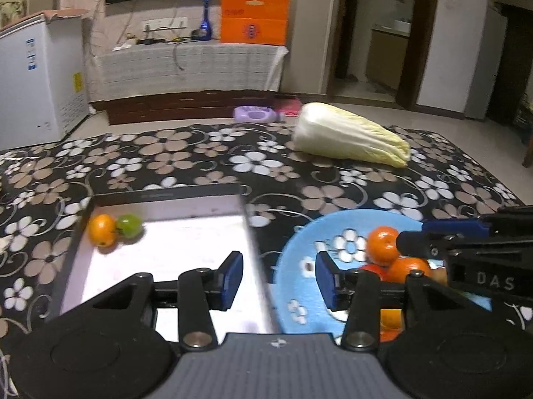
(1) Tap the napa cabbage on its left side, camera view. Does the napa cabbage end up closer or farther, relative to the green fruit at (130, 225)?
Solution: farther
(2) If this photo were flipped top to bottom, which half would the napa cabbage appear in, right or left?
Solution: right
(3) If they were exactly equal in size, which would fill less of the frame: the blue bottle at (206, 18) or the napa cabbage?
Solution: the blue bottle
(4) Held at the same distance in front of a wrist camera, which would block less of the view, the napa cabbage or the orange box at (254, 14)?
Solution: the napa cabbage
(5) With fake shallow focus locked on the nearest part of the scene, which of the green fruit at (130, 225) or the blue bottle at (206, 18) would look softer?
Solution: the blue bottle
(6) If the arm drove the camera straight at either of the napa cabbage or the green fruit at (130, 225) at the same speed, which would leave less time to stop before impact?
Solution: the green fruit
